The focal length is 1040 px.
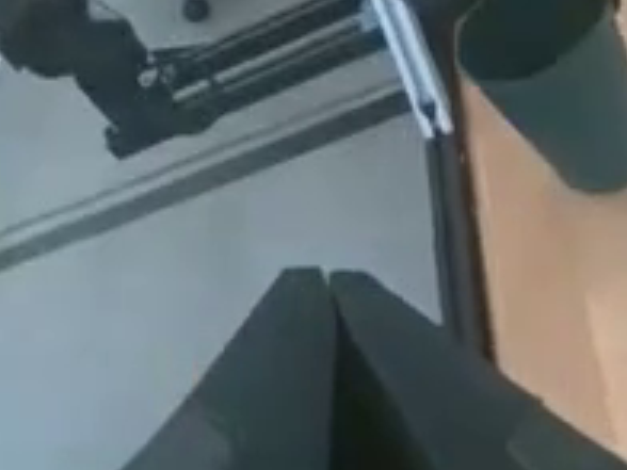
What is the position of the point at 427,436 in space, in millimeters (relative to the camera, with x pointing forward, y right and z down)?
(74, 8, 14)

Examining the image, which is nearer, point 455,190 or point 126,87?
point 455,190

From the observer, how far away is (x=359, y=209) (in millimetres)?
1984

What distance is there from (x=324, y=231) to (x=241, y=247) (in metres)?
0.192

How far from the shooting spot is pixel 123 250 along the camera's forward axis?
7.502 ft

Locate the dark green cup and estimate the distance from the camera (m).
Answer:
(571, 100), 0.511 m

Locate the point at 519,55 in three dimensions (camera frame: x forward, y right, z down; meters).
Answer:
(0.533, 0.104, -0.092)

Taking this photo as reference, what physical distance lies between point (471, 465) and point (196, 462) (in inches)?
0.70

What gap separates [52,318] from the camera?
2.266 m

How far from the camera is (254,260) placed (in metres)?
2.039

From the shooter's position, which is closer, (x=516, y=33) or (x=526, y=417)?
(x=526, y=417)

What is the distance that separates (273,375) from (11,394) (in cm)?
220.7

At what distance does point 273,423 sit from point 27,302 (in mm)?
2375

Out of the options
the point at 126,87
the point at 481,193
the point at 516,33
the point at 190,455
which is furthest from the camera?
the point at 126,87

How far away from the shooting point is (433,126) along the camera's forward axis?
664 mm

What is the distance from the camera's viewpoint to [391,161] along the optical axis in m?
2.021

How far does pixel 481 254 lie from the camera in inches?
23.61

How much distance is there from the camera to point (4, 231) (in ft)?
8.506
